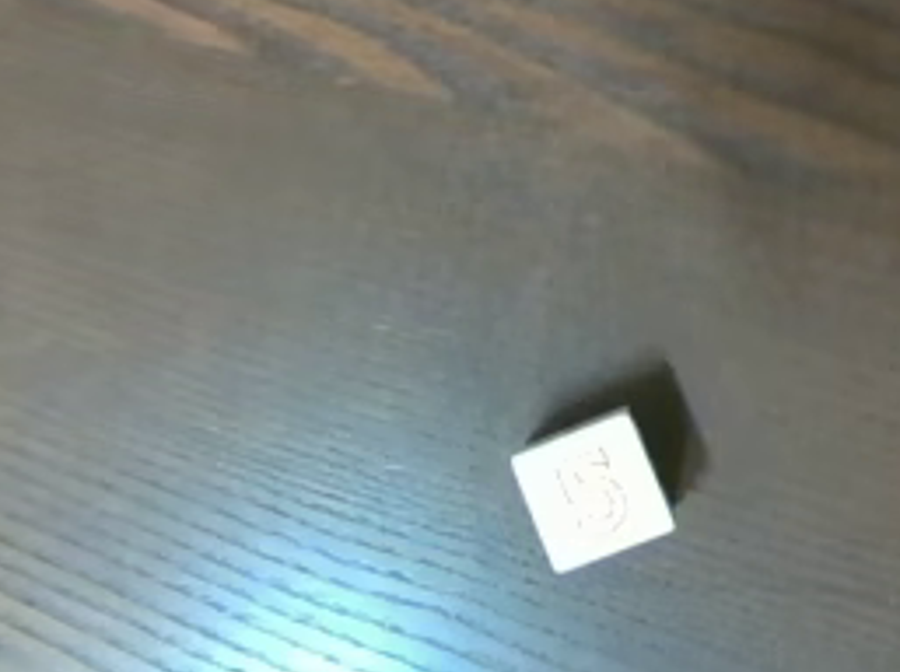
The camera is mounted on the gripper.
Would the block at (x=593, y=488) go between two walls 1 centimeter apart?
no
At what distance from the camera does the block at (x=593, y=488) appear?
27.1 centimeters
